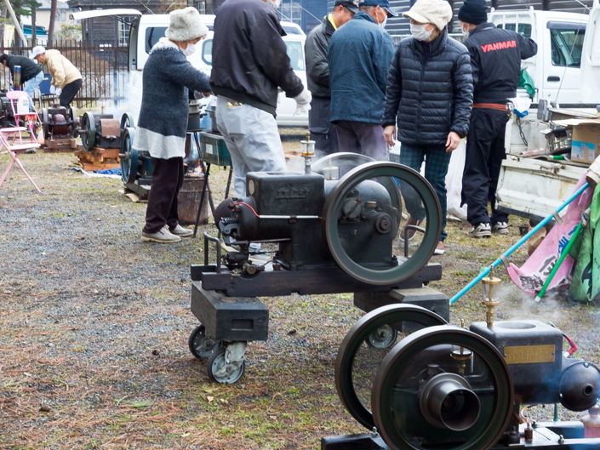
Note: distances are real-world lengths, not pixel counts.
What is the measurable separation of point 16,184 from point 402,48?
6.43 meters

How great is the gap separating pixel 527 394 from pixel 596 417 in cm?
37

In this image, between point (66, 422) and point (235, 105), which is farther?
point (235, 105)

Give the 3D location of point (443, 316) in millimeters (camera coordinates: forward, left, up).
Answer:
(4540, -723, -458)

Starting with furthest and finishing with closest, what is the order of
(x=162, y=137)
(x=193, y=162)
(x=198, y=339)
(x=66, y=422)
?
(x=193, y=162), (x=162, y=137), (x=198, y=339), (x=66, y=422)

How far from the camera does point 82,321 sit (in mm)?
5451

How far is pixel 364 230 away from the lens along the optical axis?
451 cm

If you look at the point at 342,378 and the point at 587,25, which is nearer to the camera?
the point at 342,378

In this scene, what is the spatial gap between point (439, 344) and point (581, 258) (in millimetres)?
3075

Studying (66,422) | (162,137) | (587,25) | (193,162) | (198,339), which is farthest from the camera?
(587,25)

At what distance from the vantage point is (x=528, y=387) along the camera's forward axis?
3.20m

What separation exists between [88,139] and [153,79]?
5676 millimetres

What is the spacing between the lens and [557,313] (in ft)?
18.7

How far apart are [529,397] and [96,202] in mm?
7739

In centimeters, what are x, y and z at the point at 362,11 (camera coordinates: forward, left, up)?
(746, -51, 175)

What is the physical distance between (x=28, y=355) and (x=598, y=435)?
2934 millimetres

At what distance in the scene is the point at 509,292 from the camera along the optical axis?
20.7 ft

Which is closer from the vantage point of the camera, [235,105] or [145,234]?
[235,105]

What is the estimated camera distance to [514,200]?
7266mm

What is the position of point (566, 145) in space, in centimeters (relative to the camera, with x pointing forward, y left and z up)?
(697, -204, 61)

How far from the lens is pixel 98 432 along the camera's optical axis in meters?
3.76

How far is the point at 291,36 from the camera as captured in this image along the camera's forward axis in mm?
16785

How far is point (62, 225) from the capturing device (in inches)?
348
